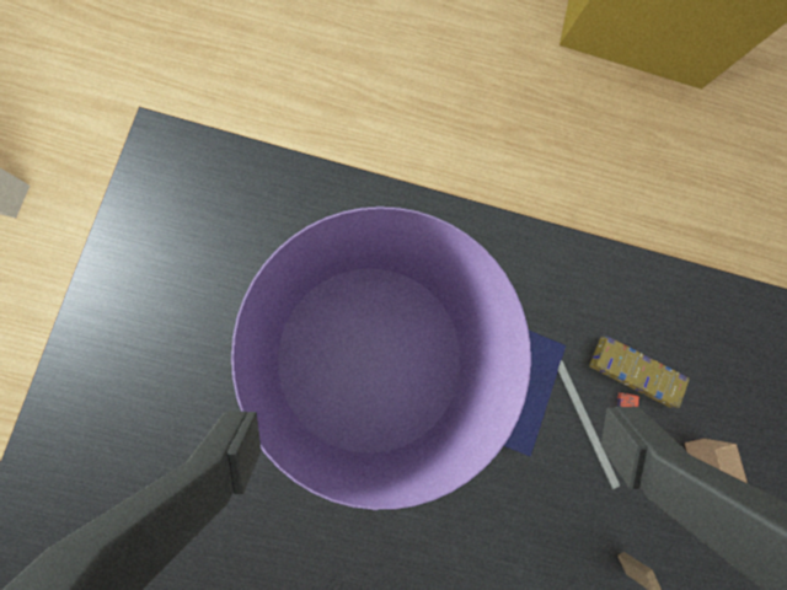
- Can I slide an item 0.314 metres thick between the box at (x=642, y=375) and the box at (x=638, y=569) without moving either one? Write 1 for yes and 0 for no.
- 0
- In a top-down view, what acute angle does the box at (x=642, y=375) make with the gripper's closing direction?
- about 27°
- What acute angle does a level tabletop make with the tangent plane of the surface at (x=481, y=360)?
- about 87°
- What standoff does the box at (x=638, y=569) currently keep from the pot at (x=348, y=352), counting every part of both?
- about 0.255 metres
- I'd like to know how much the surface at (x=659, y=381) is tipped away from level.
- about 0°
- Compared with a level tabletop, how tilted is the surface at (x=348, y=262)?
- about 85°
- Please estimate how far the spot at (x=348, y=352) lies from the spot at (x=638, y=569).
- about 0.396 metres
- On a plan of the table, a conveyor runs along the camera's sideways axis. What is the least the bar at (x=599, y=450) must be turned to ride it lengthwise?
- about 67°
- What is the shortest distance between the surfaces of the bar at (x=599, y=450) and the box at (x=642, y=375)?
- about 0.031 metres
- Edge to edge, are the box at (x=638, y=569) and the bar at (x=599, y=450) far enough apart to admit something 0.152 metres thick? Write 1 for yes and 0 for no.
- 0
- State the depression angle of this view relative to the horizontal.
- about 79°
